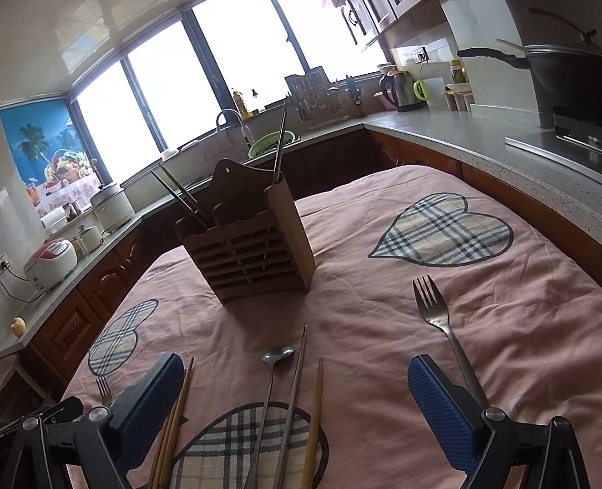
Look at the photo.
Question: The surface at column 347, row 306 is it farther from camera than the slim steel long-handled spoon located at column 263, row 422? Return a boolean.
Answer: true

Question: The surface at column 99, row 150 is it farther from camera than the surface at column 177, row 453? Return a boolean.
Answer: true

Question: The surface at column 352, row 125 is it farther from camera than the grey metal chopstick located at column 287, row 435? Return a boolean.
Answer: true

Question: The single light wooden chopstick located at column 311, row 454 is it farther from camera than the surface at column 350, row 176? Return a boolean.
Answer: false

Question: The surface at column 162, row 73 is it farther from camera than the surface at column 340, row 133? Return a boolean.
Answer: true

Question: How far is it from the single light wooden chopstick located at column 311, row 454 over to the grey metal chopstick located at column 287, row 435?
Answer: 2.7 centimetres

